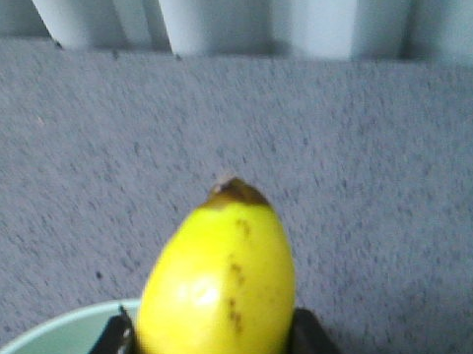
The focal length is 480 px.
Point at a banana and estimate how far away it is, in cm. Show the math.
Pixel: (213, 322)
Edge pixels: (138, 316), (288, 329)
Apparent size = sqrt((288 - 138)^2 + (329 - 316)^2) = 151 px
Actual size ≈ 3.0 cm
Distance from the camera = focal length * actual size / apparent size = 480 * 3.0 / 151 = 9.5 cm
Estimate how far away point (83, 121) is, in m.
0.419
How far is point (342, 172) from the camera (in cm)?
34.7
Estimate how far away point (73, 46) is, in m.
0.488
